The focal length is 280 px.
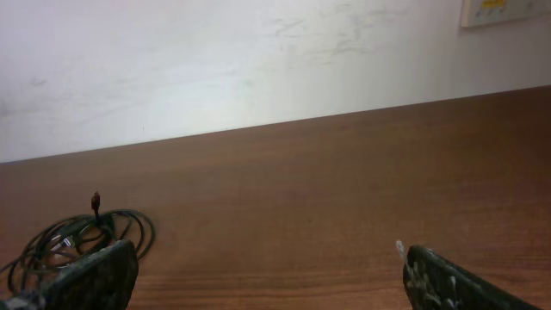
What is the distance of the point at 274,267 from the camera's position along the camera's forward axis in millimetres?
295

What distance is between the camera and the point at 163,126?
0.65 meters

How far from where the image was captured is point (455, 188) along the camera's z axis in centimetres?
35.4

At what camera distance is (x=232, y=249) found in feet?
1.07

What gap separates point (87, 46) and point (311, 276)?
61.1cm

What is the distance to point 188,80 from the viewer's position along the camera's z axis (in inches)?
23.34

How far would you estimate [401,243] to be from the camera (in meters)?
0.29

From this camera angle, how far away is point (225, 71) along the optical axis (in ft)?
1.91

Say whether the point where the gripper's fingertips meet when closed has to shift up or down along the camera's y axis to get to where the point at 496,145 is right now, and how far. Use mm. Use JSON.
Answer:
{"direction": "up", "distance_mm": 49}

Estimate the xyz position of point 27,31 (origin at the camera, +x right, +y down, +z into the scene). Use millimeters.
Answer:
(-492, -246, 555)

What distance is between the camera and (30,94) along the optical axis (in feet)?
2.03

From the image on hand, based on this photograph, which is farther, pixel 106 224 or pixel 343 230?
pixel 106 224

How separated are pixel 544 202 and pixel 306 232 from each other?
267 millimetres

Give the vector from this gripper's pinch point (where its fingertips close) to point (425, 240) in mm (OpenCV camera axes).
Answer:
(161, 56, 197)

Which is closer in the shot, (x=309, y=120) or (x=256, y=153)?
(x=256, y=153)

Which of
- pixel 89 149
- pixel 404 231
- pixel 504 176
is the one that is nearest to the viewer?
pixel 404 231

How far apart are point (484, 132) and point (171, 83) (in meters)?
0.59

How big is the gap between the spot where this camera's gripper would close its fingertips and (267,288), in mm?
204

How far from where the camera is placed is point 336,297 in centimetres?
25.5

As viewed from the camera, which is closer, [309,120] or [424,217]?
[424,217]

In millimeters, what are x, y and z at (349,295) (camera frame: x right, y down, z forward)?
(70, 130, 254)

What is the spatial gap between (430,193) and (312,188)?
15.1 centimetres

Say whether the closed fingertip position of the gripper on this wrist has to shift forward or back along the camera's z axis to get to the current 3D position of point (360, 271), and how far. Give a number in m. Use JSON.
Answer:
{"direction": "forward", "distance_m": 0.179}

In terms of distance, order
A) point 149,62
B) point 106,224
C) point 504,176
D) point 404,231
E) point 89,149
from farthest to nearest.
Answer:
point 89,149
point 149,62
point 106,224
point 504,176
point 404,231

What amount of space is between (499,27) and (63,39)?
85.5cm

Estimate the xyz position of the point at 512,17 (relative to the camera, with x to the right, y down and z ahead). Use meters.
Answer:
(0.441, -0.251, 0.510)

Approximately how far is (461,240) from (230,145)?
16.39 inches
